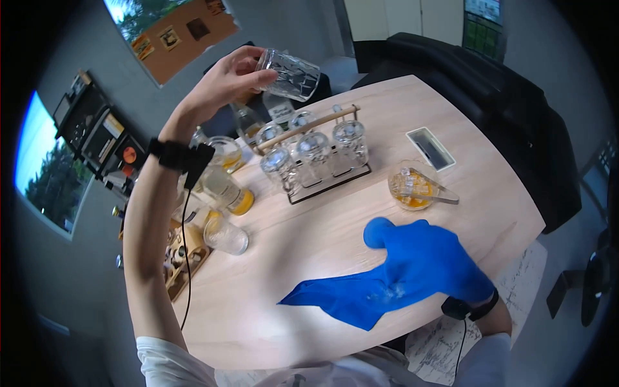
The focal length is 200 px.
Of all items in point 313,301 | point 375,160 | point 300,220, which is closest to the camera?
point 313,301

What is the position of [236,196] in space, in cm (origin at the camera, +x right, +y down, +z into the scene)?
(-22.5, -1.9, 49.8)

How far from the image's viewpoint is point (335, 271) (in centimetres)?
42.2

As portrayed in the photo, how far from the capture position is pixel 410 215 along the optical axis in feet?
1.385

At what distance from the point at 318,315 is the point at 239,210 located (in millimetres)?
351

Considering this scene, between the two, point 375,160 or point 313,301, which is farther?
point 375,160

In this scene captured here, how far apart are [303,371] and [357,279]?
0.244 m

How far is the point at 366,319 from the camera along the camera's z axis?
339mm

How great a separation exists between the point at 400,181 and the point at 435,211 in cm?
11.3

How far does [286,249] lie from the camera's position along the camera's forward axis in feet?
1.535

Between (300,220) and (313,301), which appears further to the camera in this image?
(300,220)

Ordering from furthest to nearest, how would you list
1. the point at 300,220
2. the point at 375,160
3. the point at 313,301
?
1. the point at 375,160
2. the point at 300,220
3. the point at 313,301

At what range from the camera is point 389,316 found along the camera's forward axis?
1.127ft

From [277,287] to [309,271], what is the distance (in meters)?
0.087

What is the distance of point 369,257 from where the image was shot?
41.3 cm

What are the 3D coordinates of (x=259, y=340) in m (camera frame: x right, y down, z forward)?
(-0.145, 0.322, 0.371)

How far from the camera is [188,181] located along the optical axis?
0.246m

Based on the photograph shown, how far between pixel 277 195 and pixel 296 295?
267 mm

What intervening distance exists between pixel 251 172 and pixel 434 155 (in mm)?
580

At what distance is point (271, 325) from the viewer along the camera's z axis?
15.13 inches

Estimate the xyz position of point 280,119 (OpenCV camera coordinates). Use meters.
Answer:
(-0.117, -0.242, 0.534)

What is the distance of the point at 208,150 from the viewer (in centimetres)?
25.2
